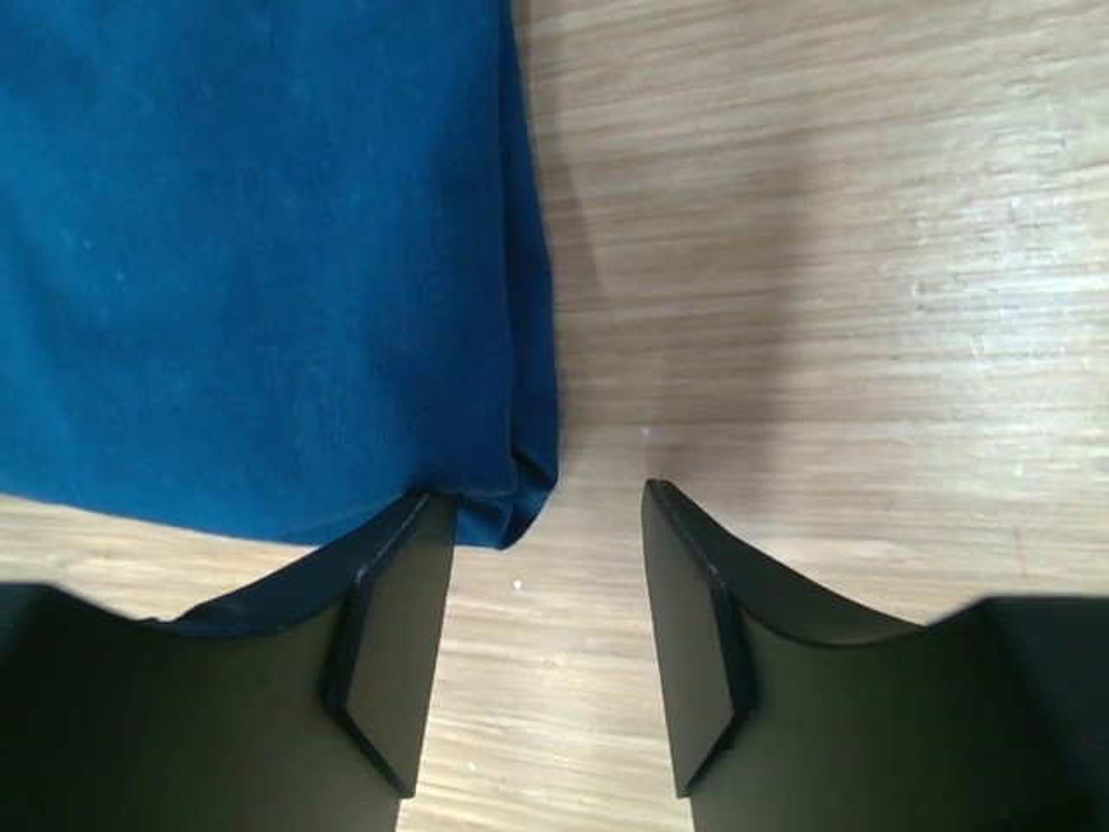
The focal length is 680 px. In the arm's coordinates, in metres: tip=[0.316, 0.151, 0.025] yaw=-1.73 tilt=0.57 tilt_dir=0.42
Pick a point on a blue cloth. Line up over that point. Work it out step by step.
Blue cloth: at (274, 269)
Going straight down, the gripper lands at: (556, 480)
Error right in the image ~ -0.061 m
Error up in the image ~ 0.046 m
Image right, in the arm's axes = (cos(yaw), sin(yaw)) = (cos(-1.73), sin(-1.73)) = (-0.159, -0.987)
Image up, in the arm's axes = (-sin(yaw), cos(yaw)) = (0.987, -0.159)
Move = error right * image right + error up * image up = -0.061 * (-0.159, -0.987) + 0.046 * (0.987, -0.159) = (0.055, 0.053) m
Goal = tip + move = (0.316, 0.151) + (0.055, 0.053) = (0.371, 0.204) m
Distance to move = sqrt(0.055**2 + 0.053**2) = 0.076 m
Lined up before moving (within 0.02 m)? 0.076 >= 0.02, so no
